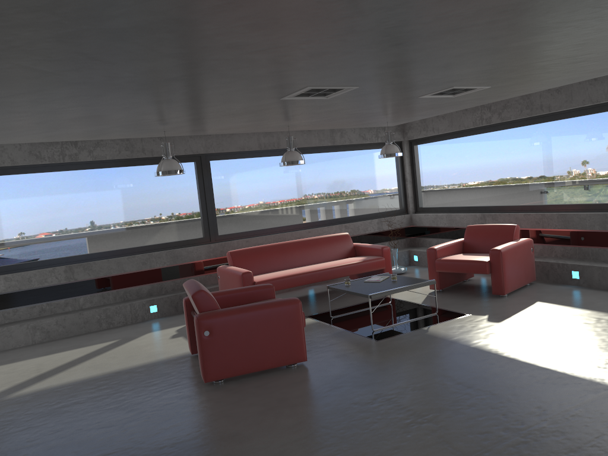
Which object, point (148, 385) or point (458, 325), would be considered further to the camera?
point (458, 325)

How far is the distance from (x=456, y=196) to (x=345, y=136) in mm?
2362

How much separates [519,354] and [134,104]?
4.20 meters

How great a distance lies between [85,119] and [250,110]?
5.52ft

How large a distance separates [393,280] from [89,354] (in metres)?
3.89

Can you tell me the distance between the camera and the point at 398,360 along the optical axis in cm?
508

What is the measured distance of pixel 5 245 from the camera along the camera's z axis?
7.42m

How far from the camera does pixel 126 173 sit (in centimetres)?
818

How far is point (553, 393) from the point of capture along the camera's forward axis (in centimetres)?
399

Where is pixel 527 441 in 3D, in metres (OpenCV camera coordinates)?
(1.42, 1.36, 3.35)

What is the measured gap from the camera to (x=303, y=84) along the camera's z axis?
15.0ft

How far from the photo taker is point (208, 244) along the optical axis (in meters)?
8.74

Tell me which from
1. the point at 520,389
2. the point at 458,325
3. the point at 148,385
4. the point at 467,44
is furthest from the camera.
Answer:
the point at 458,325

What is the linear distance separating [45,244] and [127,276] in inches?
48.7

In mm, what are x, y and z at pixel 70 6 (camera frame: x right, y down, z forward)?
(-1018, -966, 2294)

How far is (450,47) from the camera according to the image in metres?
3.79

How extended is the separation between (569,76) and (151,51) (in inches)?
182

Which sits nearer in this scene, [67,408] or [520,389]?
[520,389]

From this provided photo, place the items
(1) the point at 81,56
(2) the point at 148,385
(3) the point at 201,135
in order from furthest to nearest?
(3) the point at 201,135, (2) the point at 148,385, (1) the point at 81,56

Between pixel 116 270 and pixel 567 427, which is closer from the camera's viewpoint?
pixel 567 427

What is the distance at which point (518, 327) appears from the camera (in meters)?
5.70

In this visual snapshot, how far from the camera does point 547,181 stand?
26.7 feet

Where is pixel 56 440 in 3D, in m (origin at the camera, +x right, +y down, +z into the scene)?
(-1.92, 1.65, 4.09)
